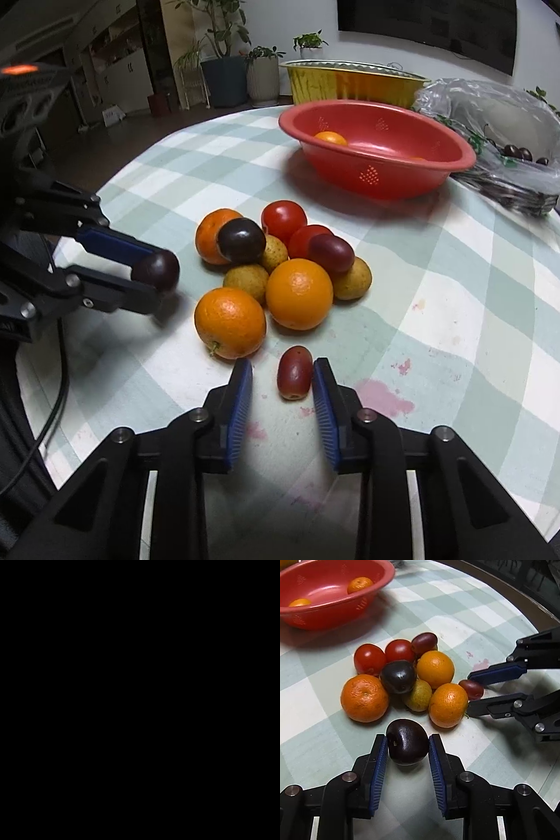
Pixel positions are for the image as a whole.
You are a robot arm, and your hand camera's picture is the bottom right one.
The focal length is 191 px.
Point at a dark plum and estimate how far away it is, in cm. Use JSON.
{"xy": [407, 746], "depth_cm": 11.2}
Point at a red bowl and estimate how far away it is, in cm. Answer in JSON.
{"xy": [314, 617], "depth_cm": 17.7}
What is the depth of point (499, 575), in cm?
171.4
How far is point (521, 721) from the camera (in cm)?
12.7
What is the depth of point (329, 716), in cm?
15.7
